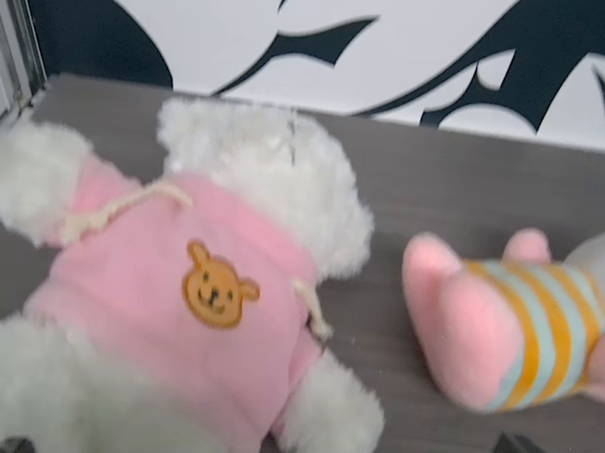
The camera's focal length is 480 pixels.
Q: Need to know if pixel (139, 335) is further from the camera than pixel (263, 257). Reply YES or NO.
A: NO.
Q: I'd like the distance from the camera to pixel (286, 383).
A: 23 centimetres.
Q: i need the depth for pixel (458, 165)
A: 44 centimetres.
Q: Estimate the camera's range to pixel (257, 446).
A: 22 centimetres.
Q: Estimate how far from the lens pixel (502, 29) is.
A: 43 centimetres.
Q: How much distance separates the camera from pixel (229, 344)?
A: 21 centimetres.
